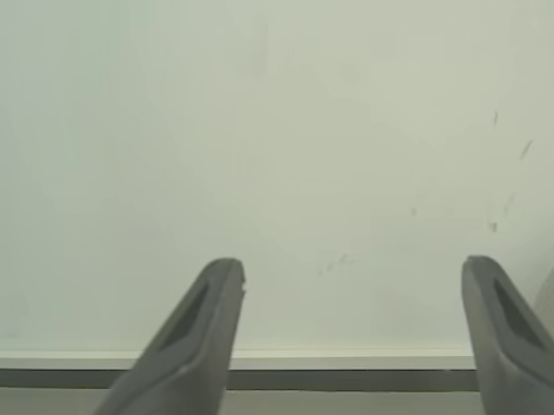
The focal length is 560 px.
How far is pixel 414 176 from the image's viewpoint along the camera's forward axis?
607 millimetres

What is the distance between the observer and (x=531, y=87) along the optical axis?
535 mm

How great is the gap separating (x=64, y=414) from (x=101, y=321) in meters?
0.160

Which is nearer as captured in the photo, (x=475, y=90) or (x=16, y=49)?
(x=475, y=90)

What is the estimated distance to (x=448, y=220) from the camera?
61.8 centimetres

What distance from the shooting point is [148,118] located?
66.3cm

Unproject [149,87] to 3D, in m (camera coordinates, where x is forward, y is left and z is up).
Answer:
(0.647, 0.135, 0.128)

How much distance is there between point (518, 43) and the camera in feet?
1.714

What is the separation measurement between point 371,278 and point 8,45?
0.480 m

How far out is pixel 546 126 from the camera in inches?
21.50

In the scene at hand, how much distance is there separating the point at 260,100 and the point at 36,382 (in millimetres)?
601

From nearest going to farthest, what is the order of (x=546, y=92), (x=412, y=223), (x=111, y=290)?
(x=546, y=92) < (x=412, y=223) < (x=111, y=290)

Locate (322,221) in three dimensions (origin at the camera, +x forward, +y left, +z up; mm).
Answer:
(661, -54, -17)

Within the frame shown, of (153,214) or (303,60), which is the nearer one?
(303,60)

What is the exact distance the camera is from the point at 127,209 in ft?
2.378

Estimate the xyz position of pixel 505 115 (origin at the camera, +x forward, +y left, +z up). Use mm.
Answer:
(553, -234, 97)

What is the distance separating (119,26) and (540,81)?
435 millimetres

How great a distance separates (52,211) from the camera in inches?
29.77

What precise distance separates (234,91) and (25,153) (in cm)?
28.0

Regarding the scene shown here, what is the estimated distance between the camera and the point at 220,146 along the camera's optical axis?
2.147 feet

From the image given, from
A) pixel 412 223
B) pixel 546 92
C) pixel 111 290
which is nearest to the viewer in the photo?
pixel 546 92

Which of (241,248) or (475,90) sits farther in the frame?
(241,248)

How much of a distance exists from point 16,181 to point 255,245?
306 millimetres
